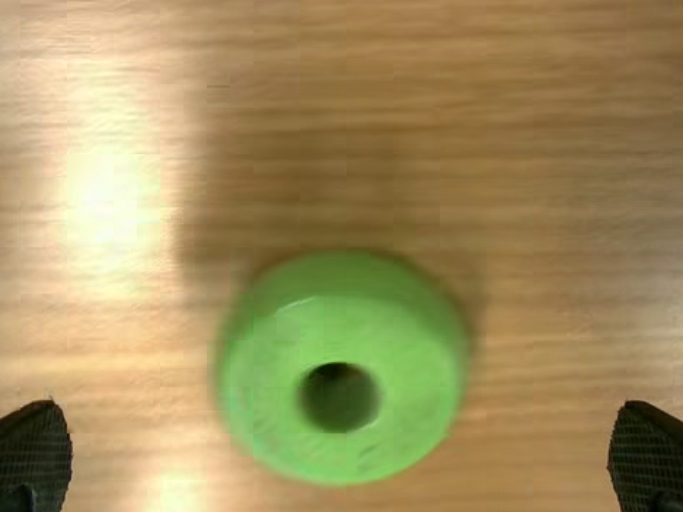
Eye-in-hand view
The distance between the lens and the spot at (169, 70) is 105 mm.
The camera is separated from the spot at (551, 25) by 101 mm.
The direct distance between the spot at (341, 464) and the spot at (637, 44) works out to 102 mm.
